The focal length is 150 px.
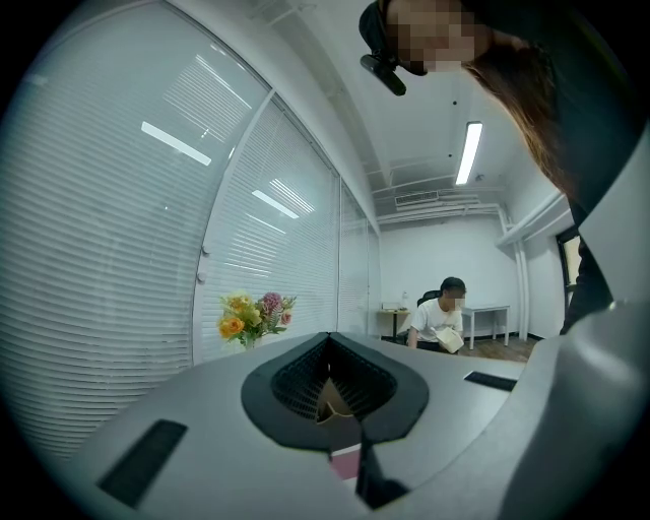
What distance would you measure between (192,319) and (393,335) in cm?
333.1

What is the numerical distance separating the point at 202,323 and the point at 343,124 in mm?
2682

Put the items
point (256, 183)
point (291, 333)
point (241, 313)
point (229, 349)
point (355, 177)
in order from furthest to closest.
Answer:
point (355, 177) → point (291, 333) → point (256, 183) → point (229, 349) → point (241, 313)

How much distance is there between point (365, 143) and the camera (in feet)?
6.849

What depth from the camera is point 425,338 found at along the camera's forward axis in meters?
1.112

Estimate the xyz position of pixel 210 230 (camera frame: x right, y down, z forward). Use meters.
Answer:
(-0.414, -0.107, 0.467)

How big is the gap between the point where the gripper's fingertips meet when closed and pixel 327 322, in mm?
1134

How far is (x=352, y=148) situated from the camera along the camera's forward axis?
209.1cm

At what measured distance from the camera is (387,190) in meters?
2.934

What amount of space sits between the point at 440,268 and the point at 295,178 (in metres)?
3.248

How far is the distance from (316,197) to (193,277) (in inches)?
38.92

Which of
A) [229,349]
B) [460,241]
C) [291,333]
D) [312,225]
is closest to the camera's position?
[229,349]

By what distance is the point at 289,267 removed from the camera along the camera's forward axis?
0.845 metres

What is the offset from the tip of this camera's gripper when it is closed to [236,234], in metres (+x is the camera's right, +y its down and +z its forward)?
(-0.380, -0.160, 0.462)

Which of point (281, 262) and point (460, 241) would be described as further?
point (460, 241)

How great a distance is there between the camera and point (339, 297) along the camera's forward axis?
1.362 metres

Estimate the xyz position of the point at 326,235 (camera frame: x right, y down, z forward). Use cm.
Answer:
(0.0, -20.3, 124.0)

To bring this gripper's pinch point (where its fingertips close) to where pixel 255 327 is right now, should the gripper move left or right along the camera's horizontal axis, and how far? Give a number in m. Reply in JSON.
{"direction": "left", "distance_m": 0.211}

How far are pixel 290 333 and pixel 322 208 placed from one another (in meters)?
0.952

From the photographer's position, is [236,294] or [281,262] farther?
[281,262]

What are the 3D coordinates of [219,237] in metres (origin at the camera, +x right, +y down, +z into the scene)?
(-0.404, -0.086, 0.509)

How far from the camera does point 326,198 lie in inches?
51.03

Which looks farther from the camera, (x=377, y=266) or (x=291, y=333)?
(x=377, y=266)

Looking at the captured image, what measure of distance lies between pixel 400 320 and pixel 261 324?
3228mm

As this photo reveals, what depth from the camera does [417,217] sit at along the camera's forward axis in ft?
9.572

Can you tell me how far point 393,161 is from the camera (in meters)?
2.313

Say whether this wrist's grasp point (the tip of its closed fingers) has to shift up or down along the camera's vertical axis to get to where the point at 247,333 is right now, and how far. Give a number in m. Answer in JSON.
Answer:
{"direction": "down", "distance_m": 0.150}
